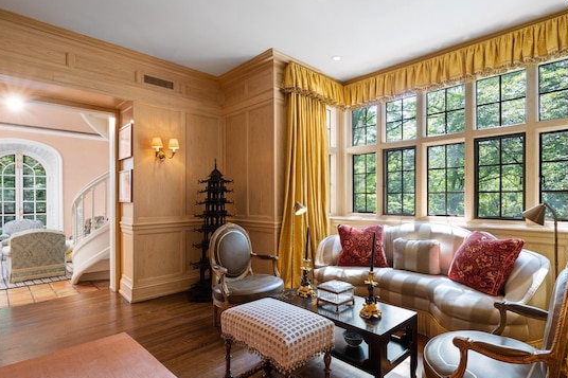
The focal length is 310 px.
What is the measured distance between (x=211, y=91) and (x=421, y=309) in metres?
3.82

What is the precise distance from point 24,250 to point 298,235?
4304 millimetres

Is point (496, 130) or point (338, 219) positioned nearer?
point (496, 130)

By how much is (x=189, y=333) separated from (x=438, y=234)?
107 inches

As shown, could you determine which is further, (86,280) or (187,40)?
(86,280)

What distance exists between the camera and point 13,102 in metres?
3.63

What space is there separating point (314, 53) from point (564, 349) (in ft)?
11.5

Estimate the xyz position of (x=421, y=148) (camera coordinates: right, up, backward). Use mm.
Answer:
(1751, 509, -3892)

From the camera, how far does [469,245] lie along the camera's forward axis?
9.31 feet

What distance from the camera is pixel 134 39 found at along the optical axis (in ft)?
11.5

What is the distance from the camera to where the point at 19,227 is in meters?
7.20

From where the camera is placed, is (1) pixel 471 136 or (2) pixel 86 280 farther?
(2) pixel 86 280

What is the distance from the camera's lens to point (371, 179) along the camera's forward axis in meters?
4.47

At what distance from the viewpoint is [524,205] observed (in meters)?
3.09

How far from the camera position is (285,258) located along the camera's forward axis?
3873mm

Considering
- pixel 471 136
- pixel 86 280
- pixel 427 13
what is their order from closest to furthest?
pixel 427 13 < pixel 471 136 < pixel 86 280

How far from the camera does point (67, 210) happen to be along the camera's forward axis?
8136 mm

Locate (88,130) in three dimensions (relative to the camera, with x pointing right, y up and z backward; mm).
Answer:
(-4874, 1449, -8155)

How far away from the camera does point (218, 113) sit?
4.64m

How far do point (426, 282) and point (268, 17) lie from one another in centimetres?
291

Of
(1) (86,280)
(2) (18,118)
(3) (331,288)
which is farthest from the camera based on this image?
(2) (18,118)

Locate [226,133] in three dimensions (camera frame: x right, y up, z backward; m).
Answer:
(-0.83, 0.80, -4.62)

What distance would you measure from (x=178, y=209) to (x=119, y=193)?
2.66 ft
